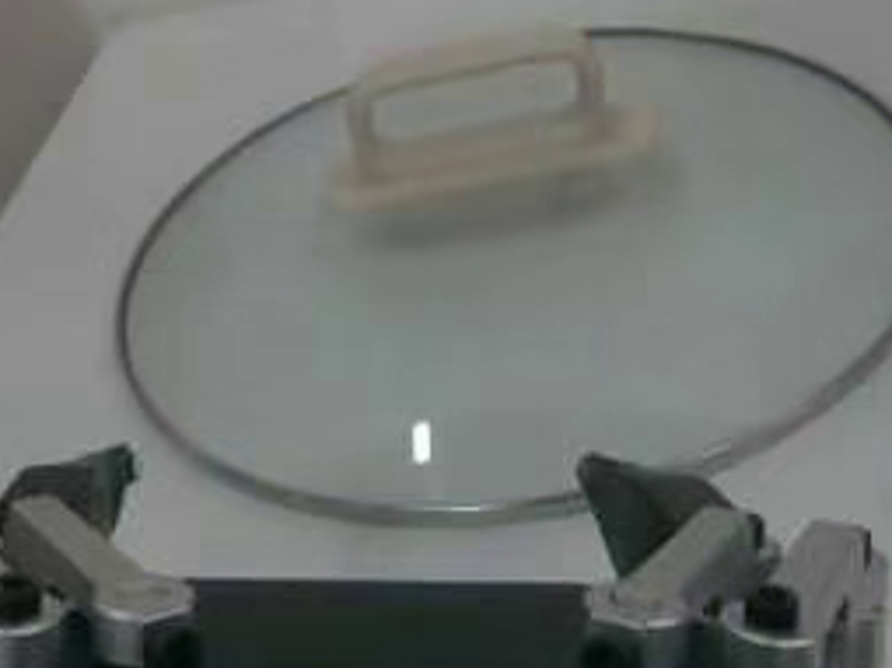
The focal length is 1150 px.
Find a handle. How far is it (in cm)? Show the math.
Pixel: (526, 148)
Opposite edges: (468, 45), (496, 182)
Apparent span = sqrt((496 - 468)^2 + (182 - 45)^2) = 140 px
Physical span ≈ 4.6 cm
Distance from the camera = focal length * physical span / apparent span = 1150 * 4.6 / 140 = 37.8 cm
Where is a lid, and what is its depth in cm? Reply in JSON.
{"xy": [617, 271], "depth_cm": 36.6}
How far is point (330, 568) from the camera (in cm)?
29.3
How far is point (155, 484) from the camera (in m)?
0.333
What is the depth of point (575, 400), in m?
0.323
